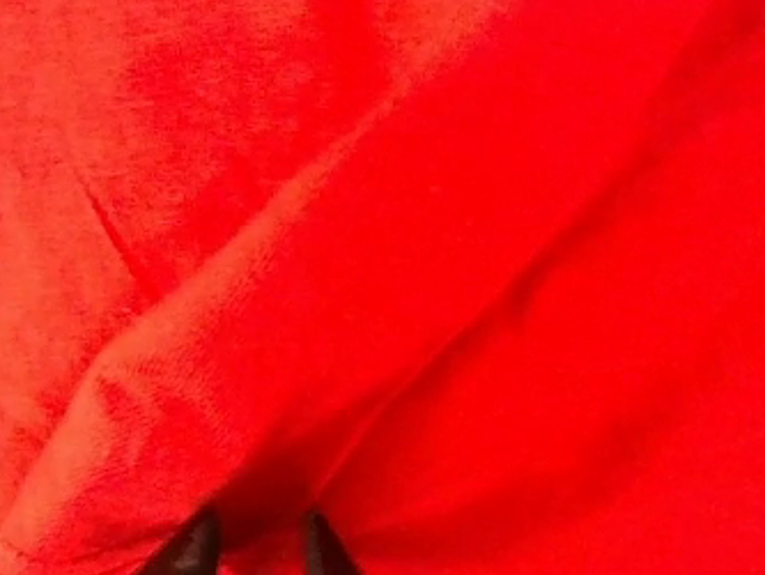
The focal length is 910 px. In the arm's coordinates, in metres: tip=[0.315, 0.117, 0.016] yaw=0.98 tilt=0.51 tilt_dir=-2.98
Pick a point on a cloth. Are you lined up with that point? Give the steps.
Cloth: at (536, 226)
Spot straight below the gripper: (259, 535)
Error right in the picture ~ 0.038 m
Error up in the picture ~ 0.056 m
Picture right, in the arm's axes = (cos(yaw), sin(yaw)) = (cos(0.98), sin(0.98)) = (0.557, 0.830)
Picture up, in the arm's axes = (-sin(yaw), cos(yaw)) = (-0.830, 0.557)
Move = error right * picture right + error up * picture up = 0.038 * (0.557, 0.830) + 0.056 * (-0.830, 0.557) = (-0.025, 0.063) m
Target = tip + move = (0.315, 0.117) + (-0.025, 0.063) = (0.290, 0.180) m
Length of the move = sqrt((-0.025)**2 + 0.063**2) = 0.068 m
Lined up (within 0.02 m)? 0.068 >= 0.02, so no
